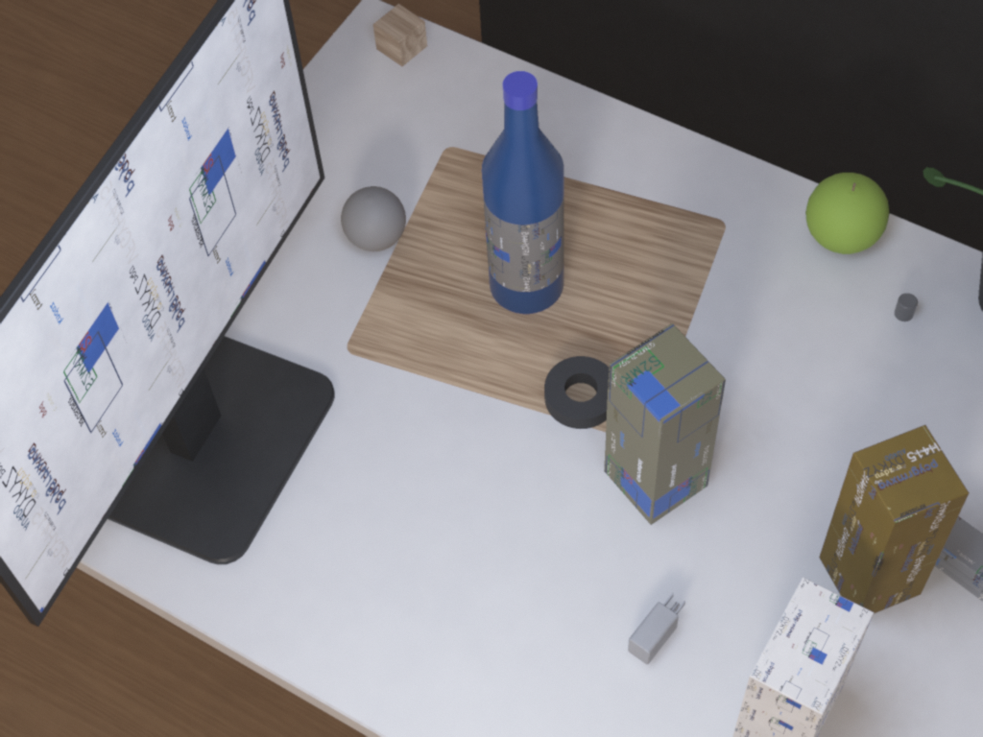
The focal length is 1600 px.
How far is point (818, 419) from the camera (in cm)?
153.0
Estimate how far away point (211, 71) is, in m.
1.266
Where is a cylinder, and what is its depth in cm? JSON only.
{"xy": [905, 307], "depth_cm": 156.3}
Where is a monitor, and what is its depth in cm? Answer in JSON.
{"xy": [159, 317], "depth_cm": 133.0}
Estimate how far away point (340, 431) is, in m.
1.543
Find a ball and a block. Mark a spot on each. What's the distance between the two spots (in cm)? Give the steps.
Ball: at (373, 219), depth ≈ 160.0 cm
Block: at (400, 35), depth ≈ 175.5 cm
Offset in the image plane ≈ 21.8 cm
Depth offset = 175.5 − 160.0 = 15.5 cm
Straight-line distance = √(offset in the image plane² + depth offset²) = √(21.8² + 15.5²) = 26.7 cm
